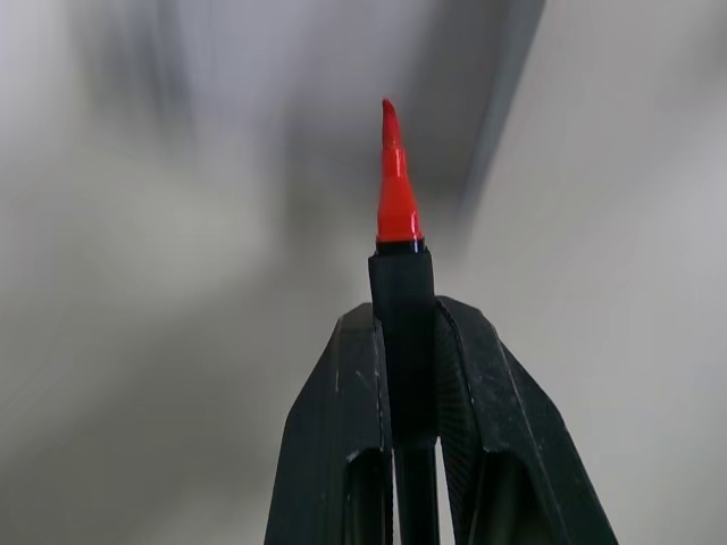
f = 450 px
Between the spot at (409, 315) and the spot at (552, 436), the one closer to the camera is the spot at (552, 436).
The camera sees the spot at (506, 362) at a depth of 3 inches.
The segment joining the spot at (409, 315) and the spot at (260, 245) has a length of 3 inches.
